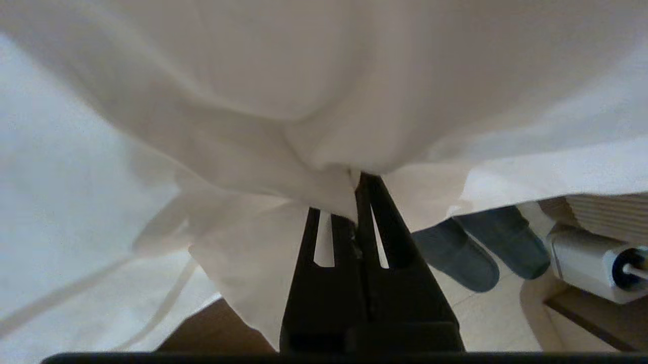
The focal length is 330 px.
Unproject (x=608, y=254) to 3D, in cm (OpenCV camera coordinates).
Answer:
(52.3, 13.0, 59.8)

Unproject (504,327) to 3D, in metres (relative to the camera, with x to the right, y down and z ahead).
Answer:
(0.411, 0.332, 0.744)

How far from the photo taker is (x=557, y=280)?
29.02 inches

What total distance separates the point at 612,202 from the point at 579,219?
10.3cm

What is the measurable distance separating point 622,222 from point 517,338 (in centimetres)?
37.3

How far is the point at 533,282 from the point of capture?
0.736m

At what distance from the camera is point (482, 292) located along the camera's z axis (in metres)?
0.719

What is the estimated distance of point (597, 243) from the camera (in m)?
0.624

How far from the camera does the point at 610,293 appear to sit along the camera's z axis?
0.615 metres

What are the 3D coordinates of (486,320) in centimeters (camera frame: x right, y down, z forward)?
(36.5, 31.3, 74.0)

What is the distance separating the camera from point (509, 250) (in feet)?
2.247

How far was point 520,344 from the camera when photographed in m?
0.751

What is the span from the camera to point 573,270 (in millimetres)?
680

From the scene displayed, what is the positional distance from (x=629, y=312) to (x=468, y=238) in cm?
30.8

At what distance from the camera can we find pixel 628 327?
0.584m

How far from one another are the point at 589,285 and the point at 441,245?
1.039 ft
